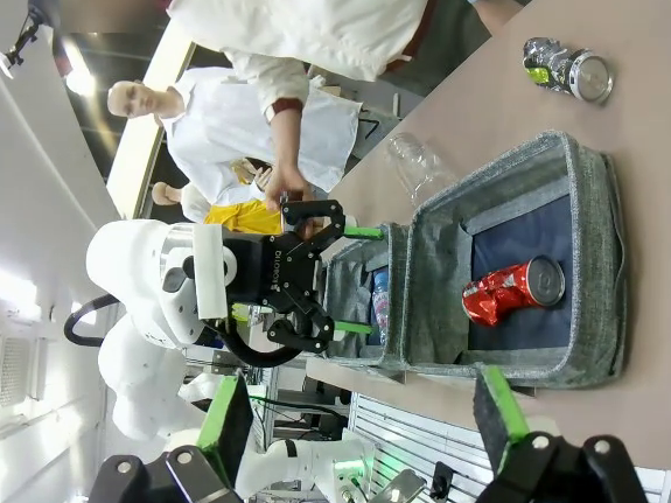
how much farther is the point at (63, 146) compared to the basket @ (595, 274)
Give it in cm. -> 268.2 cm
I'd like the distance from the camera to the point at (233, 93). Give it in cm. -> 141.9 cm
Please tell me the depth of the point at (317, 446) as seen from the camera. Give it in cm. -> 104.1 cm
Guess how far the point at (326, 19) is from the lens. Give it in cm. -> 72.5 cm
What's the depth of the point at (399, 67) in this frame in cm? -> 85.3 cm
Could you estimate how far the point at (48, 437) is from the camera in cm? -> 284.6 cm
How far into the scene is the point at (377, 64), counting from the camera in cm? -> 81.6 cm
